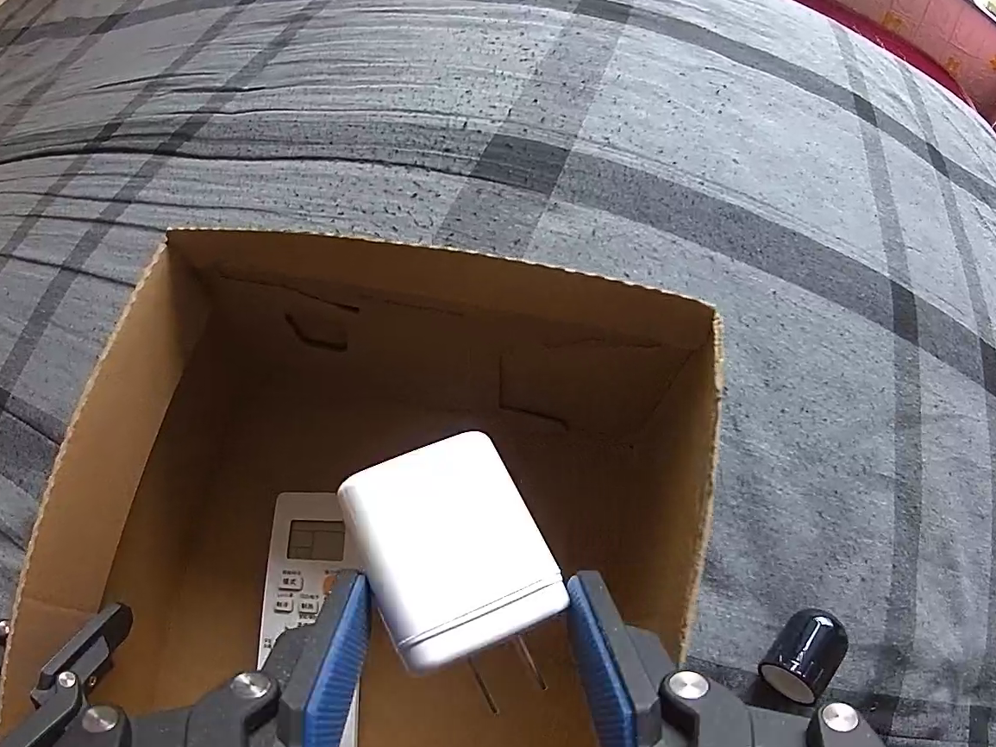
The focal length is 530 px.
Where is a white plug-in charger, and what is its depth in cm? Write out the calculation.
Pixel: (451, 548)
Opposite edges: (410, 452), (493, 644)
Apparent size = √((493 - 410)² + (644 - 452)²) = 209 px
Actual size ≈ 4.9 cm
Distance from the camera = focal length · actual size / apparent size = 530 · 4.9 / 209 = 12.4 cm
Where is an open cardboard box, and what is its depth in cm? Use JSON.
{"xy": [76, 453], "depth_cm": 15.5}
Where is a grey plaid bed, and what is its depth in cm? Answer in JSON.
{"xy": [826, 237], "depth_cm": 31.1}
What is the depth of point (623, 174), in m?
0.323
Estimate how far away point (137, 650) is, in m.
0.206
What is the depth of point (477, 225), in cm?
30.7
